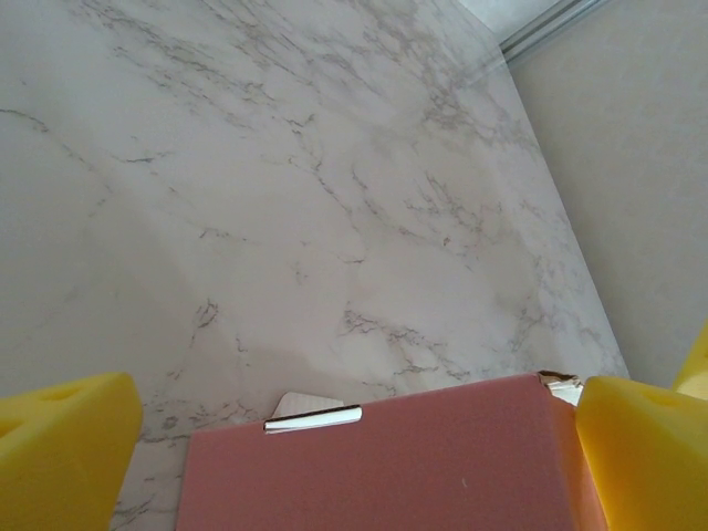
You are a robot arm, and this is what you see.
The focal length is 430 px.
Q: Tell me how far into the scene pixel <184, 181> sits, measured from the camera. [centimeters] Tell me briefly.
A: 19.4cm.
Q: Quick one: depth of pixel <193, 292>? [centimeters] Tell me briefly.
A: I'd say 17.9cm.
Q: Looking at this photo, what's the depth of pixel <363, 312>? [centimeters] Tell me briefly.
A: About 25.2cm.
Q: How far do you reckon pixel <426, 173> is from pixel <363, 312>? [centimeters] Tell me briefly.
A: Around 17.0cm.
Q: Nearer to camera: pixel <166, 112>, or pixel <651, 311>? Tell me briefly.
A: Pixel <166, 112>, I think.
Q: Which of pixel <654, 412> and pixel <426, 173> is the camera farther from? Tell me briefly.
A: Pixel <426, 173> is further.
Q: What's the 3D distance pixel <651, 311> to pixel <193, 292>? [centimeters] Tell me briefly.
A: Around 71.0cm, point to point.
